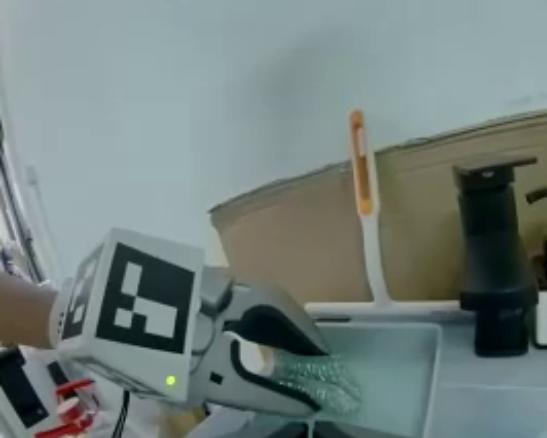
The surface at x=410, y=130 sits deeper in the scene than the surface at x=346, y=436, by 10.3 inches.
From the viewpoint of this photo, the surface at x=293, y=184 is 17.5 inches away.
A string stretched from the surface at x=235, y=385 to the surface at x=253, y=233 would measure 13.0 inches.
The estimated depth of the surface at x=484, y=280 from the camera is 5.3 inches.
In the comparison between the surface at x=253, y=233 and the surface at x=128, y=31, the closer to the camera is the surface at x=253, y=233.
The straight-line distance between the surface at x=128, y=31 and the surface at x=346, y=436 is 32.3 inches.
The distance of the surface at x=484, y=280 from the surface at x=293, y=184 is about 13.1 inches.
